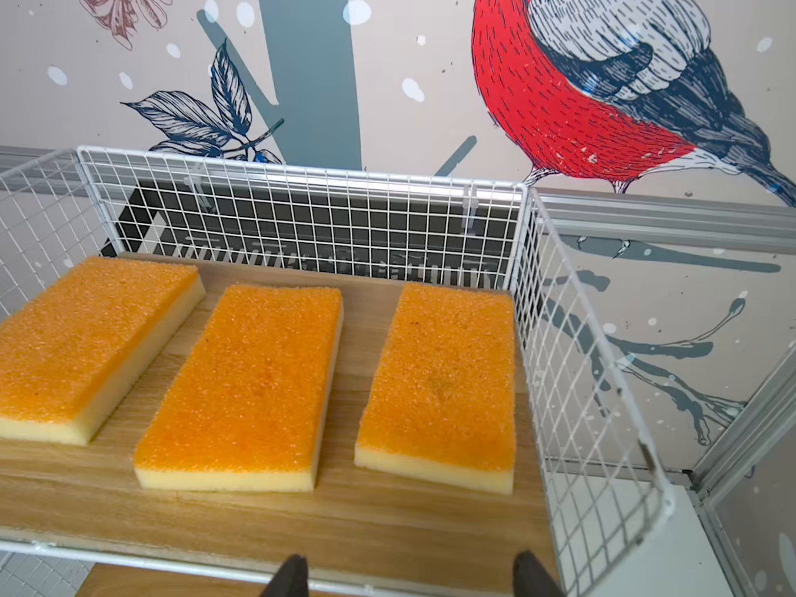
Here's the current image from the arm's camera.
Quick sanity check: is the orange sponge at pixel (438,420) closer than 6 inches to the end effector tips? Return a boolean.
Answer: True
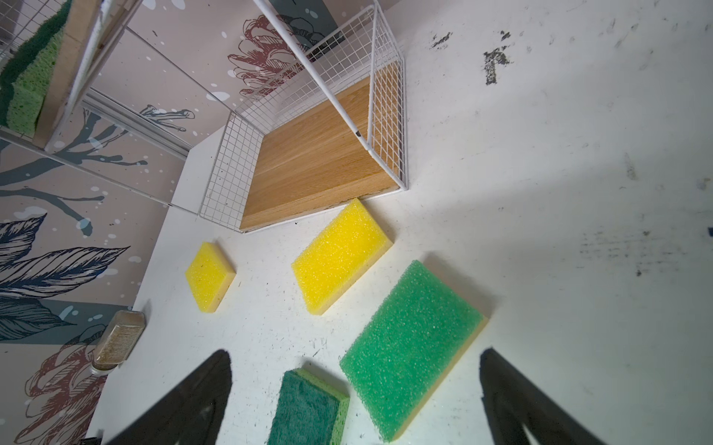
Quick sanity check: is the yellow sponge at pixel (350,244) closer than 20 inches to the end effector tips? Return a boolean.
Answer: True
